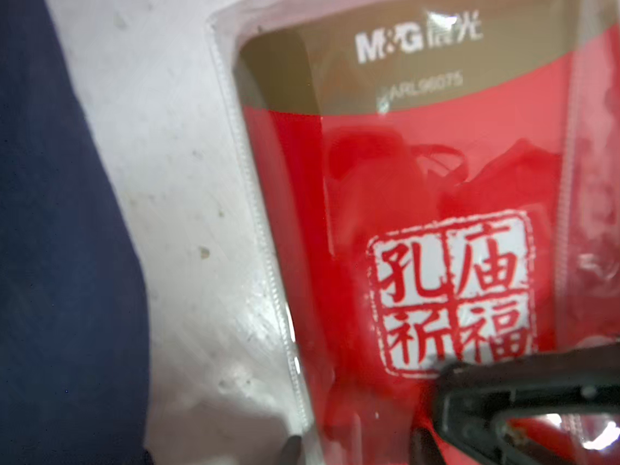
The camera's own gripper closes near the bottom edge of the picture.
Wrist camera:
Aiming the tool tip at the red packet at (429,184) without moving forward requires 0.02 meters right and 0.06 meters up.
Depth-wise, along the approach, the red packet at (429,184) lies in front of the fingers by 0.02 meters.
